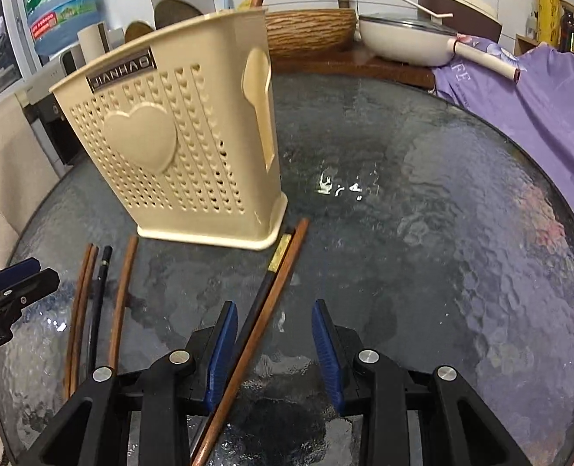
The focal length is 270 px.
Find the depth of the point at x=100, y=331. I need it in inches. 6.2 in
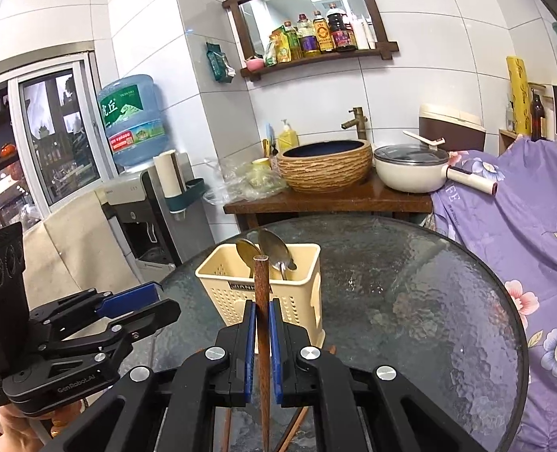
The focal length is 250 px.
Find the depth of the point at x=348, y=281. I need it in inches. 17.4 in
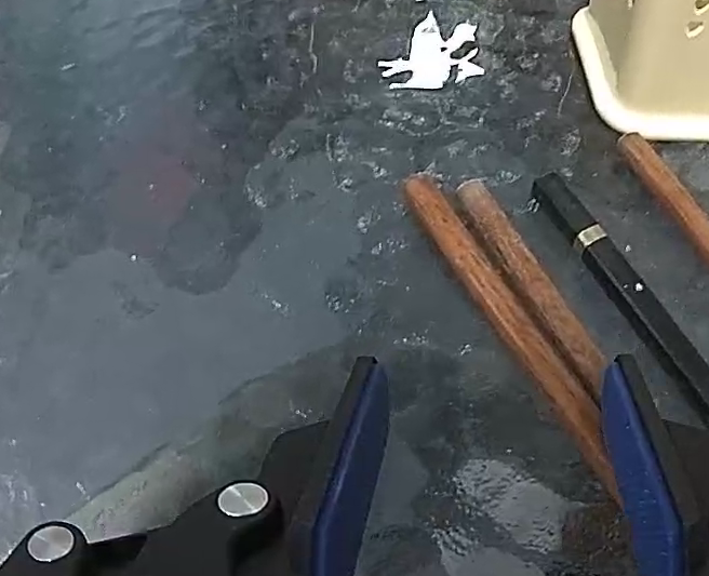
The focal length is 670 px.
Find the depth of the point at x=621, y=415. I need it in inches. 3.8 in
